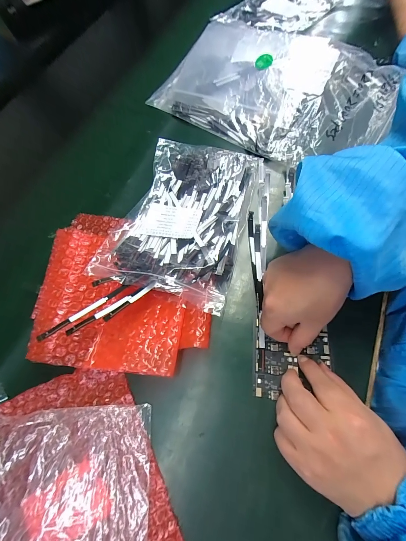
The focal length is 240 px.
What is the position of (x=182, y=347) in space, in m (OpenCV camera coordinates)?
(-0.020, 0.076, 0.243)

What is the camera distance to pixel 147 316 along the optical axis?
25.5 centimetres

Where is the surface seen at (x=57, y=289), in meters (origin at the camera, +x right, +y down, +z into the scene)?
(-0.151, 0.020, 0.256)

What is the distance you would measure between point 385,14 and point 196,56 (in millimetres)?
410

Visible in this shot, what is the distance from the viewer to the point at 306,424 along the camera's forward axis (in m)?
0.194

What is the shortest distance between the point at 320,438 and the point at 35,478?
0.244 metres

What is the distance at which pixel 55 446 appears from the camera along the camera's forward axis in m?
0.226

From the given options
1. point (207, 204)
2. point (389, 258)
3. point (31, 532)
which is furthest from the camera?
point (207, 204)

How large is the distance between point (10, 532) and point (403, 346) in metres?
0.368

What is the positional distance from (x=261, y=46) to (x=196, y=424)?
0.508 metres

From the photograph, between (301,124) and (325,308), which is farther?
(301,124)

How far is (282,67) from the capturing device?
344mm

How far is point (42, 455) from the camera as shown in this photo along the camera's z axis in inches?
8.73

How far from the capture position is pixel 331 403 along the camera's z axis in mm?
196

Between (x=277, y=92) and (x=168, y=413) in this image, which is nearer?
(x=168, y=413)

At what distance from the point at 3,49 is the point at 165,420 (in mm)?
1065

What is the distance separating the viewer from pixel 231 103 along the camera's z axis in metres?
0.363

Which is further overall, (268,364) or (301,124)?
(301,124)

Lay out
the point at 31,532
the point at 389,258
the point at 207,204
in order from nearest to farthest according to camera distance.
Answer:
the point at 389,258
the point at 31,532
the point at 207,204

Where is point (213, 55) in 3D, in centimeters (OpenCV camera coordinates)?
(1.6, -34.1, 38.6)

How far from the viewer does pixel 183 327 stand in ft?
0.833

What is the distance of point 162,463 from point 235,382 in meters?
0.097

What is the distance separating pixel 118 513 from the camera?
0.678 ft
